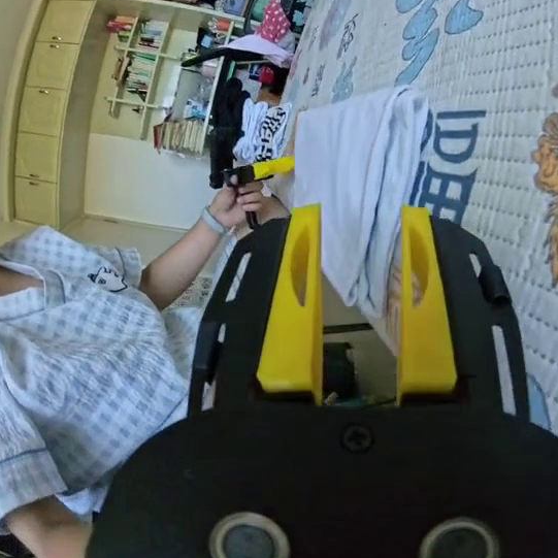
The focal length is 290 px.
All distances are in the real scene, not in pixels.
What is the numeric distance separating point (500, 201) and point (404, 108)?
0.315 ft

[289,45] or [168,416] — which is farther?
[289,45]

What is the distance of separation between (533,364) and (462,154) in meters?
0.114

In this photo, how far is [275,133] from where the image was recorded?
70.4 cm

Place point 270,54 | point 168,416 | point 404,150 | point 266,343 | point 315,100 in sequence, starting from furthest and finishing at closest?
1. point 270,54
2. point 315,100
3. point 168,416
4. point 404,150
5. point 266,343

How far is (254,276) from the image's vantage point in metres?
0.091

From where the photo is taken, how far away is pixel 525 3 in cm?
6.2

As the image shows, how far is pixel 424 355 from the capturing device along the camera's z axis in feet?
0.207

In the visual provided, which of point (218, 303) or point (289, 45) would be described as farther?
point (289, 45)

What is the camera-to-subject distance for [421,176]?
161 millimetres

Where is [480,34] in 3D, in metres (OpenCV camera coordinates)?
(0.109, -0.138, 0.097)

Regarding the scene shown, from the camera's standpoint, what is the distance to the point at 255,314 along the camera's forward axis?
0.082 metres

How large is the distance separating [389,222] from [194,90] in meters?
2.752

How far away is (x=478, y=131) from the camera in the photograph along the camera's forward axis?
11.2 centimetres

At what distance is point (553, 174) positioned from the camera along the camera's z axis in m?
0.074

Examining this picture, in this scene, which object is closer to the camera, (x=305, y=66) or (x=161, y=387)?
(x=161, y=387)

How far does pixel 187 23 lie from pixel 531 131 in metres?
2.953

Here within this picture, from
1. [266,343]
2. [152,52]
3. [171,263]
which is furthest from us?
[152,52]

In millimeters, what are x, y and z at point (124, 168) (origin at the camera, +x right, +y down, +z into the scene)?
(-1604, -987, 2628)

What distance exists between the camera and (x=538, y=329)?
8.4 centimetres

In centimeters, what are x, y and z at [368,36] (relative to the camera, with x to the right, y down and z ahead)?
(8.8, -27.2, 24.0)

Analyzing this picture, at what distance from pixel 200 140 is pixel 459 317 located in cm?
250.0

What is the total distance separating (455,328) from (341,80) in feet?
1.205
